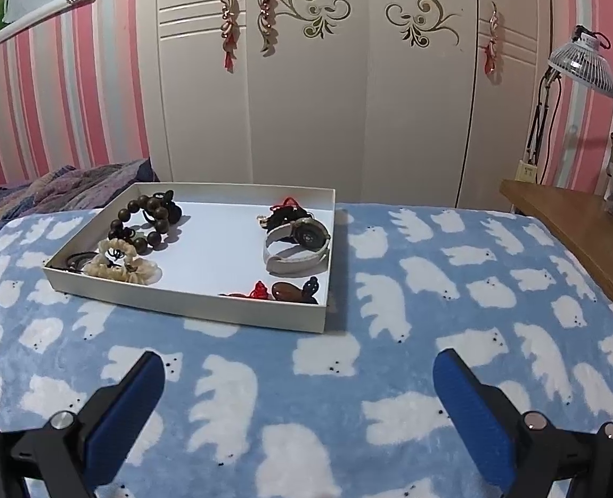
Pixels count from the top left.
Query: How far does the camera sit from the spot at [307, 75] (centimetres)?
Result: 100.2 cm.
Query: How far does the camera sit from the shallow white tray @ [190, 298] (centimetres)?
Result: 28.5 cm.
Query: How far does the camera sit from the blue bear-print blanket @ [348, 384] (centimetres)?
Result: 24.7 cm.
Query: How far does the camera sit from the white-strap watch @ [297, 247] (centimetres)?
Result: 40.8 cm.
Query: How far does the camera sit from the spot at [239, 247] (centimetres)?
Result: 40.5 cm.
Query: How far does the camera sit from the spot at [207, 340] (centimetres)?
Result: 28.1 cm.
